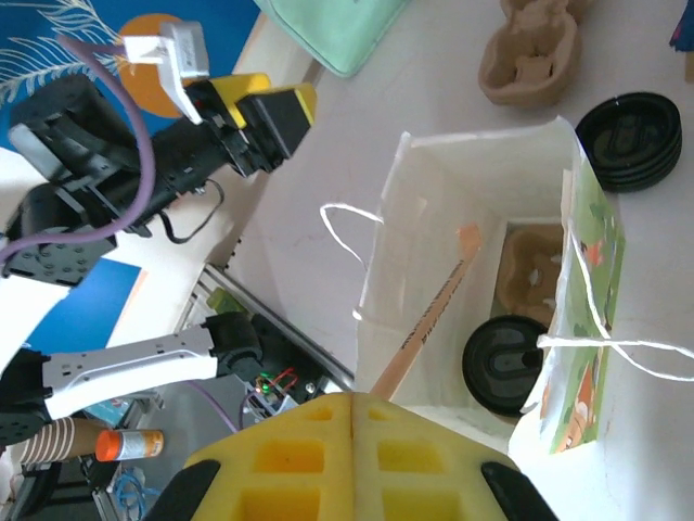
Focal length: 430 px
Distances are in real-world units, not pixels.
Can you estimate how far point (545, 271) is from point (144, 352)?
It's about 498 mm.
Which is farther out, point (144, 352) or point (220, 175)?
Point (220, 175) is further.
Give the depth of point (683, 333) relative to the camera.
That's 395 mm.
